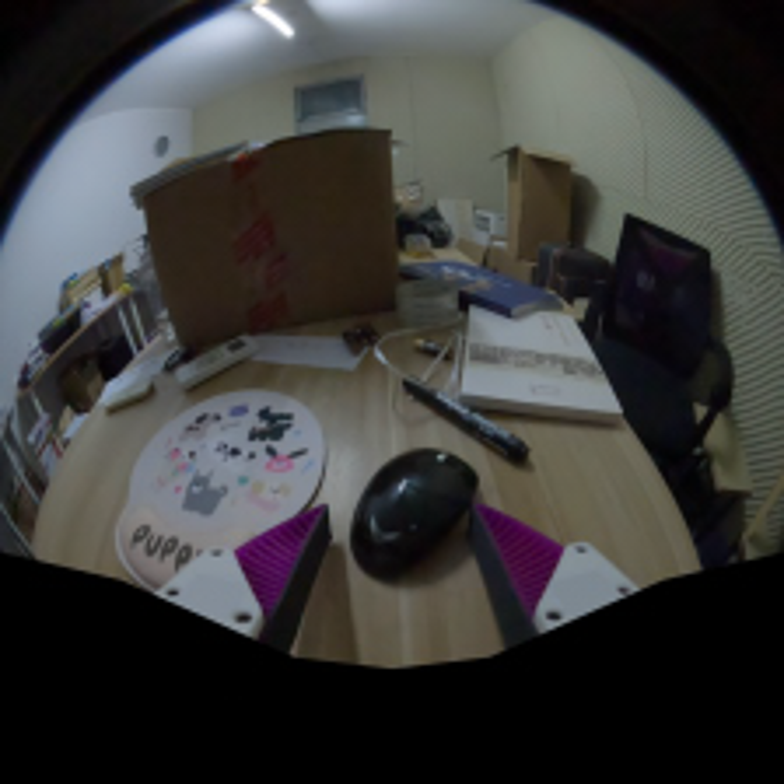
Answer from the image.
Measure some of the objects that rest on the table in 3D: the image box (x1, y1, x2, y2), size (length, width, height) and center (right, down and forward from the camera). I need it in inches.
black computer mouse: [350, 448, 480, 578]; [3.5, 2.2, 1.5]; [0.5, 3.1, 7.4] in
black marker pen: [402, 378, 528, 462]; [5.1, 0.9, 0.6]; [2.5, 1.1, 10.6] in

